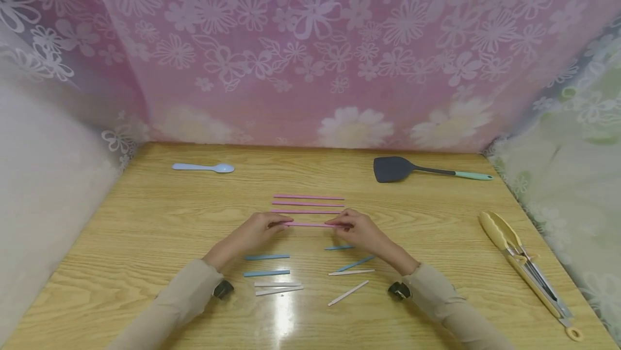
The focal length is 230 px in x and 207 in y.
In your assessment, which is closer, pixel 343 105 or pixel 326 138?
pixel 343 105

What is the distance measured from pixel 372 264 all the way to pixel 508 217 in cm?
37.0

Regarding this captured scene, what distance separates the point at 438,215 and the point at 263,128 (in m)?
0.477

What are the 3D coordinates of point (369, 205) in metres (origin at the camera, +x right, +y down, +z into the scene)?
(0.156, 0.081, 0.554)

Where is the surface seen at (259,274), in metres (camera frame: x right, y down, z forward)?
(-0.086, 0.208, 0.442)

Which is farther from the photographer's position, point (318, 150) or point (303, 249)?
point (318, 150)

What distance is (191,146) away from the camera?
0.672 metres

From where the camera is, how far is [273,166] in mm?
632

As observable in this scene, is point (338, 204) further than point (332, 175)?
No

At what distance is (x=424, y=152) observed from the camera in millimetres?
694

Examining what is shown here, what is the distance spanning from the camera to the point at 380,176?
2.002ft

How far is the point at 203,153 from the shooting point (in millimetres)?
659

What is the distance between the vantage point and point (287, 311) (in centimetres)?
40.4

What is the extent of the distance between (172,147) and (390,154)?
63.1cm

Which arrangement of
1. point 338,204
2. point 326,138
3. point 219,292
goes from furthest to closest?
point 326,138 > point 338,204 > point 219,292

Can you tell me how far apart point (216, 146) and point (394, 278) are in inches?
22.90

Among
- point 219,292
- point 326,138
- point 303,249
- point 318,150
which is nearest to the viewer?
point 219,292

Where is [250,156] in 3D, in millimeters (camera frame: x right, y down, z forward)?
(-152, -59, 655)

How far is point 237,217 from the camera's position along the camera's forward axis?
0.524 m

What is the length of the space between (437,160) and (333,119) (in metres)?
0.348

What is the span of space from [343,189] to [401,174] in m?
0.166

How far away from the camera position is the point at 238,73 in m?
0.436

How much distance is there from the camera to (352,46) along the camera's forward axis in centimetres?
39.6
